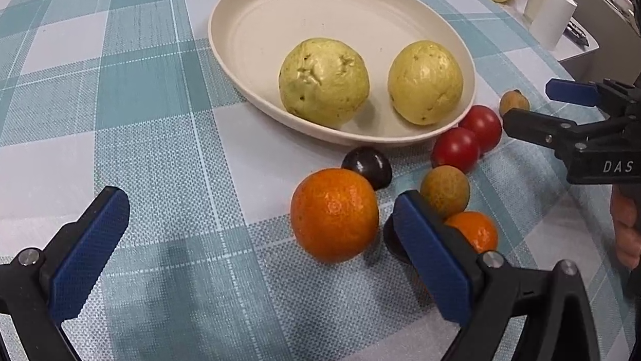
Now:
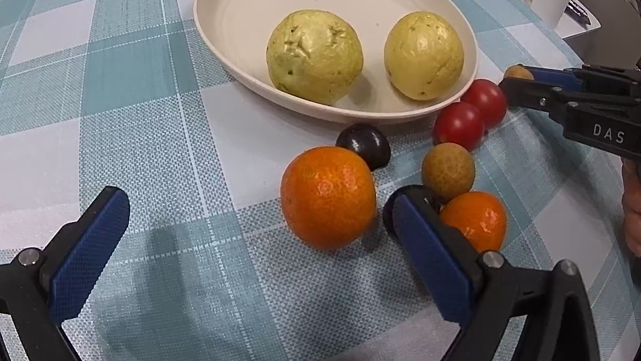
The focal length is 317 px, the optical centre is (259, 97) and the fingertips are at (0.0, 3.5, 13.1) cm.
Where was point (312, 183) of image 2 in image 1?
[322, 202]
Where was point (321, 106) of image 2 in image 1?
[328, 130]
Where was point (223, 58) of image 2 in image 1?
[234, 79]
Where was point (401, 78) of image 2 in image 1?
[404, 104]
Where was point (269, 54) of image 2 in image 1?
[282, 79]
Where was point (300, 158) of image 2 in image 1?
[310, 179]
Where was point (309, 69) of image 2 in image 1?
[320, 95]
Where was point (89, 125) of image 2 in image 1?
[104, 139]
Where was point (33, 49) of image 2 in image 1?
[43, 58]
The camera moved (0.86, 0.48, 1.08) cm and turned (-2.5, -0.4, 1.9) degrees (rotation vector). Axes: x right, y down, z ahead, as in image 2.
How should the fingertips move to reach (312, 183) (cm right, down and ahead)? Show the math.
In image 1: (322, 202)
Lens distortion: too large to triangulate
Depth ≈ 12.3 cm
Right of the camera = (x - centre x) · depth / focal length = (312 - 259) · 12.3 / 317 = 2.1 cm
Down from the camera = (y - centre y) · depth / focal length = (183 - 97) · 12.3 / 317 = 3.3 cm
From the fingertips = (right, down, depth) - fingertips = (2.1, 3.3, 12.3) - (0.0, 3.5, 13.1) = (2.1, -0.2, -0.8) cm
Between the fingers? maybe
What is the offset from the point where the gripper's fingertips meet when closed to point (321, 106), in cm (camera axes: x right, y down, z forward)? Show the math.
In image 1: (328, 130)
Lens distortion: too large to triangulate
Depth ≈ 15.9 cm
Right of the camera = (x - centre x) · depth / focal length = (321 - 259) · 15.9 / 317 = 3.1 cm
Down from the camera = (y - centre y) · depth / focal length = (106 - 97) · 15.9 / 317 = 0.5 cm
From the fingertips = (right, down, depth) - fingertips = (3.1, 0.5, 15.9) - (0.0, 3.5, 13.1) = (3.1, -3.0, 2.8) cm
Between the fingers? no
